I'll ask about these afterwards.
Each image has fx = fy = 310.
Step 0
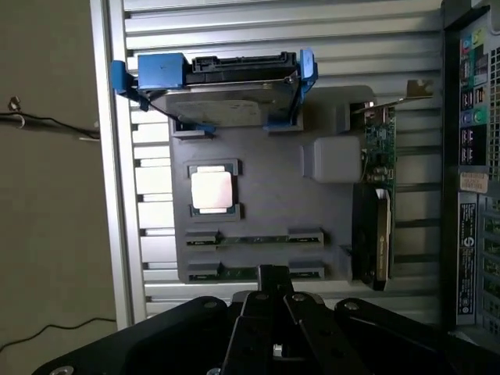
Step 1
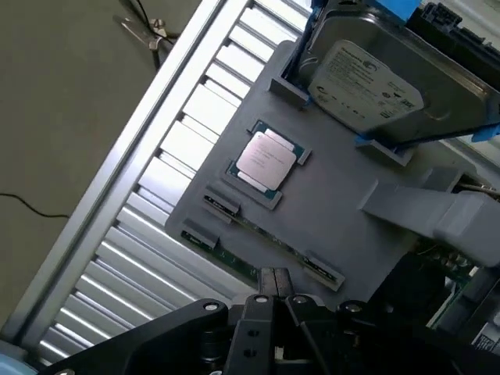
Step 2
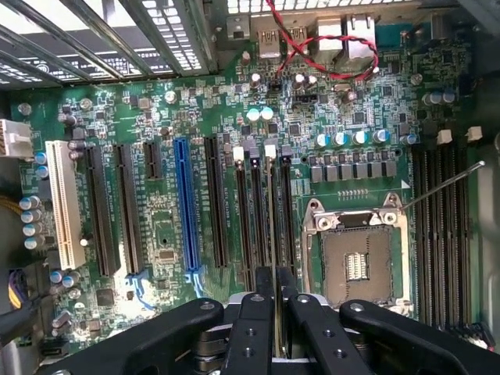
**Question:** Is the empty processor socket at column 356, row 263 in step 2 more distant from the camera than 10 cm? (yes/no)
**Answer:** yes

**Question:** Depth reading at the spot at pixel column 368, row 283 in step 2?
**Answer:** Close to 22.2 cm.

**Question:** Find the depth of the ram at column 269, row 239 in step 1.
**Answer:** Its depth is about 27.2 cm.

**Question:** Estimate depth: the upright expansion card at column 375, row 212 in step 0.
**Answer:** The upright expansion card at column 375, row 212 in step 0 sits about 25.7 cm away.

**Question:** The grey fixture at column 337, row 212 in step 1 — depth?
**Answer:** The grey fixture at column 337, row 212 in step 1 sits about 28.2 cm away.

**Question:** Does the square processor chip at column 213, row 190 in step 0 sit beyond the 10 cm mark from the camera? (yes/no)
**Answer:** yes

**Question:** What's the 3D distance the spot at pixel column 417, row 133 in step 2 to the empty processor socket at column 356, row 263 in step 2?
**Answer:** Around 10.2 cm, point to point.

